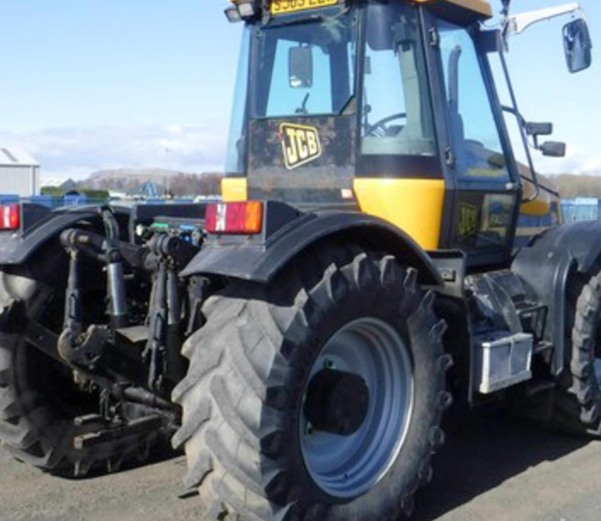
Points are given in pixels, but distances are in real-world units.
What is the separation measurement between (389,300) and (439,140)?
49.1 inches

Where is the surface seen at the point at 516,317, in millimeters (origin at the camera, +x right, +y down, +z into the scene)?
(1286, 341, 5131)

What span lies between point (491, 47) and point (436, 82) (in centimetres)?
82

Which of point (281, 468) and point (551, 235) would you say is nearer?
point (281, 468)

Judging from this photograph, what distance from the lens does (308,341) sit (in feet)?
12.2

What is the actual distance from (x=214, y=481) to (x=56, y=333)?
163cm

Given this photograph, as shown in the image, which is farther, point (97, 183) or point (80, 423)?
point (97, 183)

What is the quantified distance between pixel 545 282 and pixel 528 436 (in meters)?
1.16

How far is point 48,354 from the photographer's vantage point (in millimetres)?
4409

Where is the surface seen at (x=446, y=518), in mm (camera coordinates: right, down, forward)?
(739, 1307, 4370)

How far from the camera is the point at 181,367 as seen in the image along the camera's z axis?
438 centimetres

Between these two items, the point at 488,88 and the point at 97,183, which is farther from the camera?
the point at 97,183

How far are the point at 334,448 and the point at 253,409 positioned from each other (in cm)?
85

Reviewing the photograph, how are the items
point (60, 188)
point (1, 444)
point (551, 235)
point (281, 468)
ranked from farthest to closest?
point (60, 188) → point (551, 235) → point (1, 444) → point (281, 468)

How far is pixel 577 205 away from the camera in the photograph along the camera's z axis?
3829cm

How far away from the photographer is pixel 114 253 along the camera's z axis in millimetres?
4305

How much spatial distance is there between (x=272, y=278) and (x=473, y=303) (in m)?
1.71

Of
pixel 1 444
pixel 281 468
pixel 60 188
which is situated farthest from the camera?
pixel 60 188

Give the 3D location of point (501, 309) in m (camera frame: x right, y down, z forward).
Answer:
(1.20, 0.29, 5.15)

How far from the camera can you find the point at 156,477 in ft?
16.3

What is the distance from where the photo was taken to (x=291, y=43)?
5.31m

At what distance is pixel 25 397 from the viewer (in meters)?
4.63

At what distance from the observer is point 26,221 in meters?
4.70
